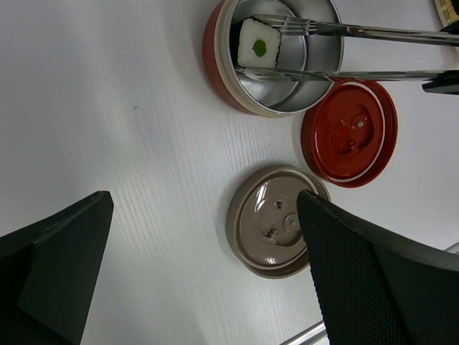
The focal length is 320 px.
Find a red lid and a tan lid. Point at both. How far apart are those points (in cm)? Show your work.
Red lid: at (349, 129), depth ~ 34.9 cm
Tan lid: at (264, 233), depth ~ 32.8 cm
Gap across the image ~ 14.5 cm
Depth gap = 34.9 - 32.8 = 2.1 cm
Distance = sqrt(gap across the image**2 + depth gap**2) = sqrt(14.5**2 + 2.1**2) = 14.7 cm
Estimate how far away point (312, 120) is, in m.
0.321
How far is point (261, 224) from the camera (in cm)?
32.5
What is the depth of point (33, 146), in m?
0.246
